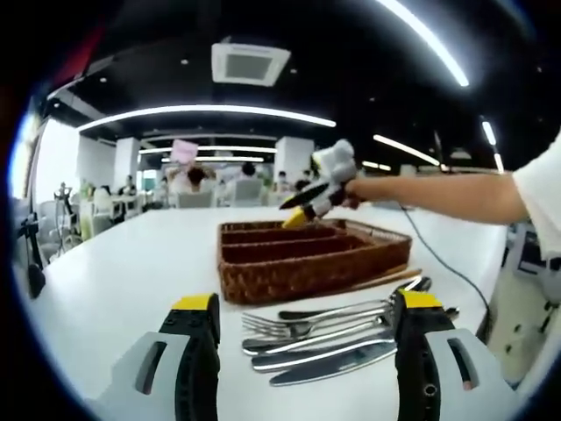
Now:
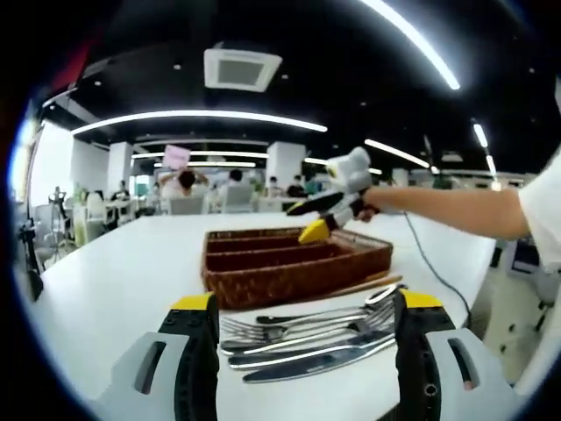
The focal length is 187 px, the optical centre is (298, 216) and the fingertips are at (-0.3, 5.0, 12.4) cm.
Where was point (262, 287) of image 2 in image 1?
[283, 280]
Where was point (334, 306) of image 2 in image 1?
[359, 300]
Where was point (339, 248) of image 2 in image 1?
[358, 241]
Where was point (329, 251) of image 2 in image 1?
[348, 243]
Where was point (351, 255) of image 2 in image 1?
[371, 248]
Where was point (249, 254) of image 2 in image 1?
[267, 246]
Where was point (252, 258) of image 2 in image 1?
[271, 249]
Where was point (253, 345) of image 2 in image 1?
[277, 343]
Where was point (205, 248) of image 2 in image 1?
[220, 240]
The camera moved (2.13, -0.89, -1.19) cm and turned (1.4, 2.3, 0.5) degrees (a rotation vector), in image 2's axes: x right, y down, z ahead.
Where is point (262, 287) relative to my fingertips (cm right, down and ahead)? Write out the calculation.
Same point in image 1: (283, 280)
Lens distortion: too large to triangulate
Depth ≈ 22.2 cm
Right of the camera ≈ -4.6 cm
Down from the camera ≈ 9.0 cm
From the fingertips = (right, down, depth) - fingertips = (-4.6, 9.0, 22.2) - (-0.3, 5.0, 12.4) = (-4.3, 4.0, 9.8) cm
Would the fingertips close on that exact spot? no
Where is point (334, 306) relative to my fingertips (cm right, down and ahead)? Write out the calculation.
Same point in image 1: (359, 300)
Lens distortion: too large to triangulate
Depth ≈ 22.1 cm
Right of the camera ≈ 4.7 cm
Down from the camera ≈ 11.9 cm
From the fingertips = (right, down, depth) - fingertips = (4.7, 11.9, 22.1) - (-0.3, 5.0, 12.4) = (5.0, 6.9, 9.7) cm
Would the fingertips close on that exact spot? no
